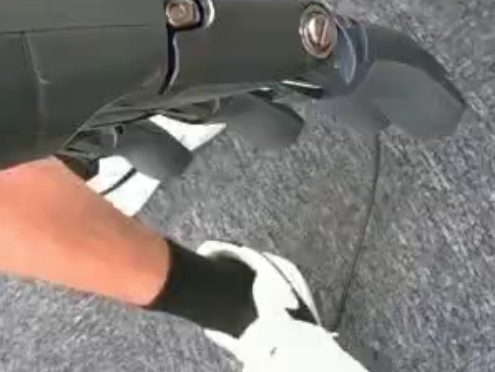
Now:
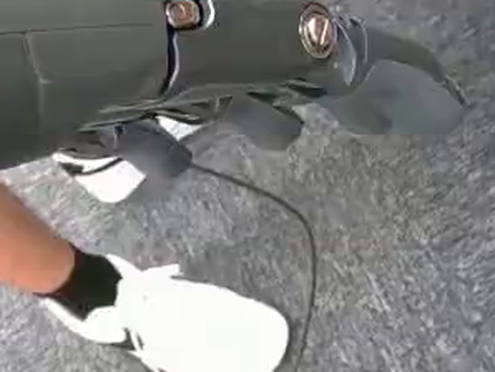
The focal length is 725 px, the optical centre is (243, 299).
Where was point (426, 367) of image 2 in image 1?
[490, 243]
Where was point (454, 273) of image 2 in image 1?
out of view
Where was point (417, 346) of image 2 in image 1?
[480, 221]
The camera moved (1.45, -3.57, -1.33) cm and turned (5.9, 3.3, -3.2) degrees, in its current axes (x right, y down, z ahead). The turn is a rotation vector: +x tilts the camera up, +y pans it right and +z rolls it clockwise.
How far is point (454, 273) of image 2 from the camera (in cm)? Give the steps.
Match in image 1: out of view, so can't triangulate
Depth ≈ 69.3 cm
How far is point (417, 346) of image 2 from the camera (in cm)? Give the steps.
Match in image 1: (480, 221)
Lens distortion: small
With the camera's turn undone = (480, 221) rotated by (-5.9, -3.3, 3.2) degrees = (435, 309)
Parallax in y = 309 − 346 = -37 px
Pixels from centre = 309 − 299 = 10 px
Depth = (focal length × move down − pixels from centre × move ahead) / parallax = (725 × (-3.57) − 10 × (-1.33)) / (-37) = (-2588.25 − (-13.3)) / (-37) = -2574.95 / (-37) = 69.6 cm
